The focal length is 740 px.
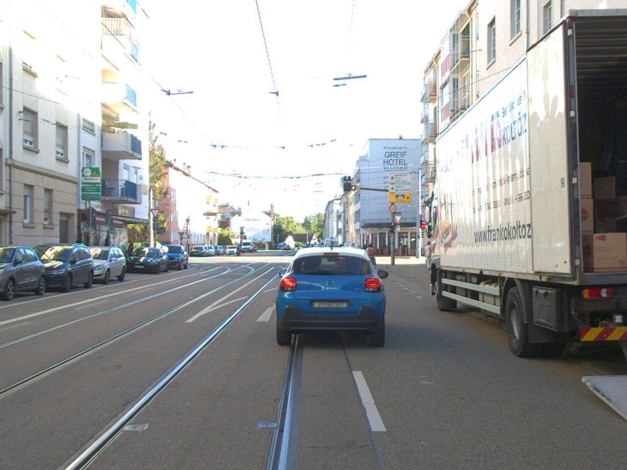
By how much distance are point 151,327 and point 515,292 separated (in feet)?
23.0

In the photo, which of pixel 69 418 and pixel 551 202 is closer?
pixel 69 418

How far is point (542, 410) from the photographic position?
23.8 feet

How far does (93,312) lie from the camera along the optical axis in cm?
1740

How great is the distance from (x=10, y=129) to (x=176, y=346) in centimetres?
2310

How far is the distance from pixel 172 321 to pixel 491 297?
656 centimetres

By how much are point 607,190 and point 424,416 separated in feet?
18.1

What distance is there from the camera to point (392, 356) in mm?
10537

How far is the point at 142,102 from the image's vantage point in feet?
160

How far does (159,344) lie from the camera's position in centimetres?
1171

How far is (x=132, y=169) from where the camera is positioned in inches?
2053

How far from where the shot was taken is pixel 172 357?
34.2ft

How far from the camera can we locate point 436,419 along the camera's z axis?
6.78 metres

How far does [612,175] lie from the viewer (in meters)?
11.7

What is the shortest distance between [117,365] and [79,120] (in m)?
33.2

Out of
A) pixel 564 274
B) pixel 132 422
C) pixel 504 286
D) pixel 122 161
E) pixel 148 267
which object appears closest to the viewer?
pixel 132 422

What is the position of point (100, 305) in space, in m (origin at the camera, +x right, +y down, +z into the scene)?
(-5.57, 1.76, 19.61)

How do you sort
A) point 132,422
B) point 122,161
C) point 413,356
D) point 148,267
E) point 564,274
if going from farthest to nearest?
point 122,161 > point 148,267 > point 413,356 > point 564,274 > point 132,422

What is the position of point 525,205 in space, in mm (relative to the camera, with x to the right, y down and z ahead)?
(2914, -381, 10131)

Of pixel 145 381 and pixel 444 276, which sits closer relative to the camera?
pixel 145 381

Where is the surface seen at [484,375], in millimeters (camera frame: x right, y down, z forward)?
(2103, 1650, 9050)

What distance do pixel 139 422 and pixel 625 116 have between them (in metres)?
8.65

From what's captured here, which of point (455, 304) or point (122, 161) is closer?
point (455, 304)
